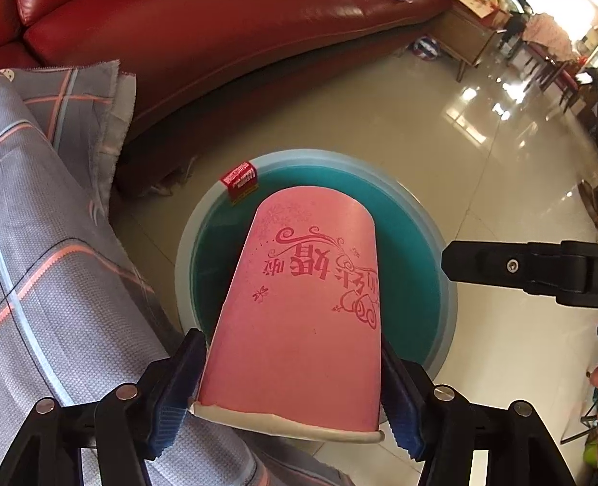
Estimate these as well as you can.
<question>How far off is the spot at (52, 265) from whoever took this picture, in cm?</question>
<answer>12.0 cm</answer>
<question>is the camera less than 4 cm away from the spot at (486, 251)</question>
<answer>no</answer>
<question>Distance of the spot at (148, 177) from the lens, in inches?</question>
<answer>20.3 in</answer>
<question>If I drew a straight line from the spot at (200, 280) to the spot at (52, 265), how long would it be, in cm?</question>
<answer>11.1 cm</answer>
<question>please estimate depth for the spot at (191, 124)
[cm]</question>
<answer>49.2 cm</answer>
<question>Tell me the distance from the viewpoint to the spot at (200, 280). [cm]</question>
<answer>21.2 cm</answer>
